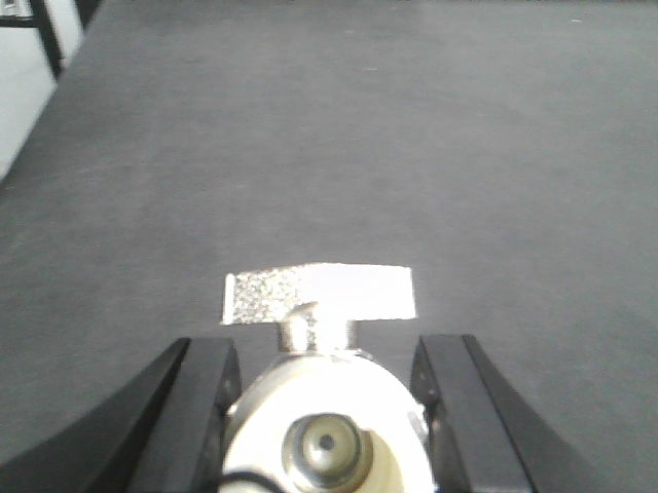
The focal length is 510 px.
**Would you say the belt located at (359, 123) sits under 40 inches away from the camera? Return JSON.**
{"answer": true}

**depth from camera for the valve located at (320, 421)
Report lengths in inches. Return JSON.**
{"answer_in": 4.0}

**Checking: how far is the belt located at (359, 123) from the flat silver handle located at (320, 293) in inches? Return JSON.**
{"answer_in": 20.6}

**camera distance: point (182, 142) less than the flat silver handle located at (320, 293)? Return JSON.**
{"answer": false}

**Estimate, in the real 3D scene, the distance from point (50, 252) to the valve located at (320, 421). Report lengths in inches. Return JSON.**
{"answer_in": 16.8}

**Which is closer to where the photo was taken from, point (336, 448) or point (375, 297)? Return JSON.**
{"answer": "point (336, 448)"}

